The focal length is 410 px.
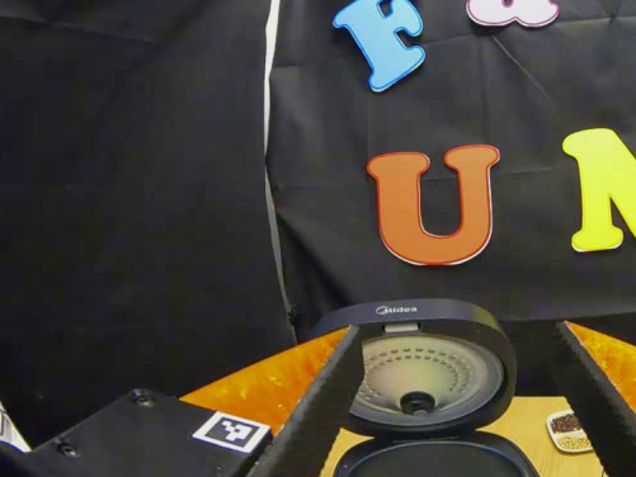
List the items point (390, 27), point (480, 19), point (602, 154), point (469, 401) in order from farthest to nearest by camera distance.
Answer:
point (390, 27) > point (480, 19) > point (602, 154) > point (469, 401)

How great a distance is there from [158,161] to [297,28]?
0.622 metres

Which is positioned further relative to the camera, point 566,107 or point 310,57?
point 310,57

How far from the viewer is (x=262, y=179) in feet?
3.646

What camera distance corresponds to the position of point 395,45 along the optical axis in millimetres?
937

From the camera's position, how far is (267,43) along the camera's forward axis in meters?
1.097

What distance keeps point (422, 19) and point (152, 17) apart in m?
0.718

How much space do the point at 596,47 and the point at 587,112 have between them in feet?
0.593

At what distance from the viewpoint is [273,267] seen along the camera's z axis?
1.134 m

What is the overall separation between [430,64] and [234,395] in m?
0.988

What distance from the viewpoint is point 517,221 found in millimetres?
793

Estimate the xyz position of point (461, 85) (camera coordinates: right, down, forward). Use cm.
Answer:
(32.6, -40.6, 84.3)

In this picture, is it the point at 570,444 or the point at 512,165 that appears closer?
the point at 570,444

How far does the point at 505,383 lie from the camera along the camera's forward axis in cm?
38.3

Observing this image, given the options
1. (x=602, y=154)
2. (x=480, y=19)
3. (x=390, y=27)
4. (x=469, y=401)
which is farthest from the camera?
(x=390, y=27)

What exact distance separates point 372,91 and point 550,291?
71.2 cm

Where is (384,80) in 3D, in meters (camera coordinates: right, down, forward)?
(0.156, -0.460, 0.966)

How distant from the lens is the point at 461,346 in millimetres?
373

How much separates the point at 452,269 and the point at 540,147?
37.1 cm

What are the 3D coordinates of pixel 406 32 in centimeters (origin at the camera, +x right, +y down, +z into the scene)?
(20.5, -61.1, 92.1)

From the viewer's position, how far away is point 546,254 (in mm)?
758

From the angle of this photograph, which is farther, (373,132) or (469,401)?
(373,132)

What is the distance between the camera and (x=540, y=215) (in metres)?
0.761
